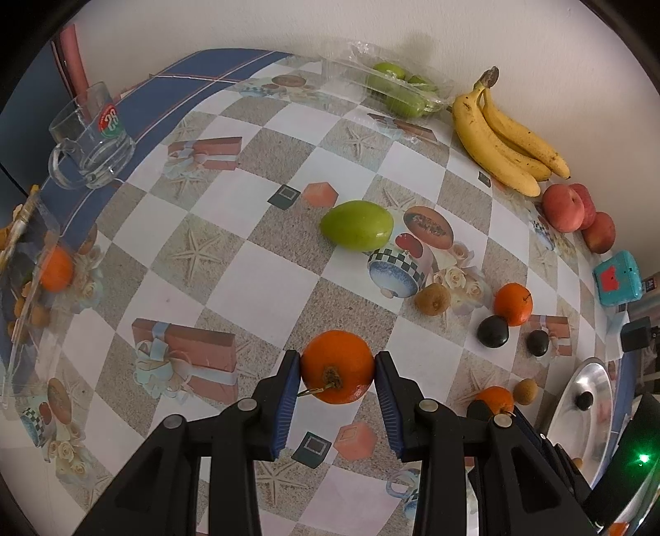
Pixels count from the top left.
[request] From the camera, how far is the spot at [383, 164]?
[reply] approximately 235 mm
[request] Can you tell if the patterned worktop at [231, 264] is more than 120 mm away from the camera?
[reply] yes
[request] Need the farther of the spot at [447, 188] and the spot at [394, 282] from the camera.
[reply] the spot at [447, 188]
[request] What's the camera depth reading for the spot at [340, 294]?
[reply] approximately 191 mm
